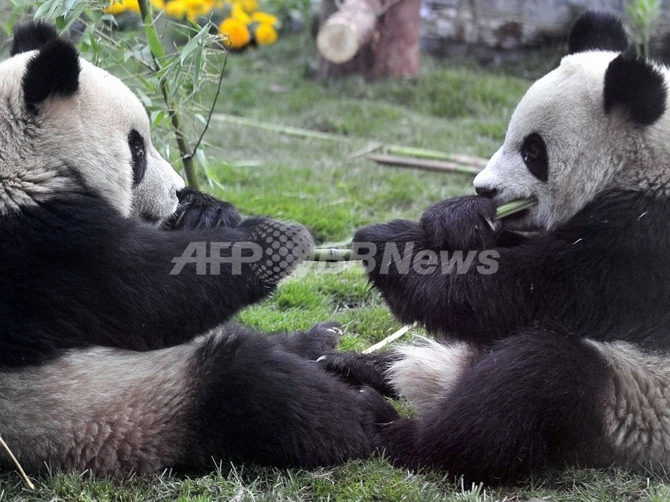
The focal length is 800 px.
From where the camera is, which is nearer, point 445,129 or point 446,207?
point 446,207

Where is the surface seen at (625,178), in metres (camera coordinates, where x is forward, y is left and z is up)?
(3.56, -1.29, 0.32)

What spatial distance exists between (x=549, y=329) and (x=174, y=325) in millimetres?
1625

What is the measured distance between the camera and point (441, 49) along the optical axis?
11322mm

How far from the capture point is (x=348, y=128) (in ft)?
30.2

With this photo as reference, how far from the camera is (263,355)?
3478mm

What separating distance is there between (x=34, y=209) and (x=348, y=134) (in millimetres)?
6223

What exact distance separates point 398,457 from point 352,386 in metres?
0.71

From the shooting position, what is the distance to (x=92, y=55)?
197 inches

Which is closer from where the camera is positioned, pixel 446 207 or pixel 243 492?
pixel 243 492

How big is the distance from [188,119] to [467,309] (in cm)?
293

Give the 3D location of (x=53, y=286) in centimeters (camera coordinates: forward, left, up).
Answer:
(322, 113, -14)

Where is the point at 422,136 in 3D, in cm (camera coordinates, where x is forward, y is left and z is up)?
(887, -97, 127)

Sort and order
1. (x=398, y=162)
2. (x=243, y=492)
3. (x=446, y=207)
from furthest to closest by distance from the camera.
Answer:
(x=398, y=162)
(x=446, y=207)
(x=243, y=492)

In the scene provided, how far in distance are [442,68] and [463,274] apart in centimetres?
754

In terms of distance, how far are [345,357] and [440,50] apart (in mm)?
7928

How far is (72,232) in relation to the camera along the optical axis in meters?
3.22

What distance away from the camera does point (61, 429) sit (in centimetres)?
325

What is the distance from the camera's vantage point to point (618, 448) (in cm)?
343

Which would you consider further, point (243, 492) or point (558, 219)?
point (558, 219)

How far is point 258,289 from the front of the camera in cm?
361

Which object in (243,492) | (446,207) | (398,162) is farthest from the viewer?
(398,162)

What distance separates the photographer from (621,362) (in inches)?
135
